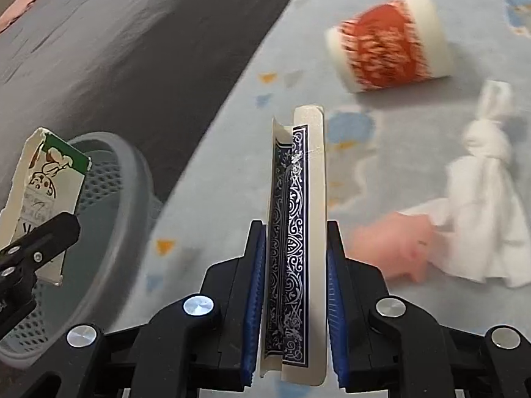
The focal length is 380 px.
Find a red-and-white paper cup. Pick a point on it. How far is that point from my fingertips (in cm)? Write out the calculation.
Where the fingertips would meet: pixel (295, 253), depth ≈ 12.9 cm
Red-and-white paper cup: pixel (393, 42), depth ≈ 23.8 cm
Ahead = object depth − fingertip depth = 23.8 − 12.9 = 10.9 cm
Right of the fingertips ≈ 6.7 cm
Down from the fingertips ≈ -10.8 cm
Straight-line distance = √(ahead² + right² + down²) = √(10.9² + 6.7² + (-10.8)²) = 16.7 cm
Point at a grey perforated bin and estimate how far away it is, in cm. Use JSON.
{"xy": [115, 257], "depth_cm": 25.0}
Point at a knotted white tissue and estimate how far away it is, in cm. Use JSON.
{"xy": [489, 243], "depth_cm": 17.3}
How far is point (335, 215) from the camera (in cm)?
23.4
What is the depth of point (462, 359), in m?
0.063
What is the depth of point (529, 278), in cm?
16.3
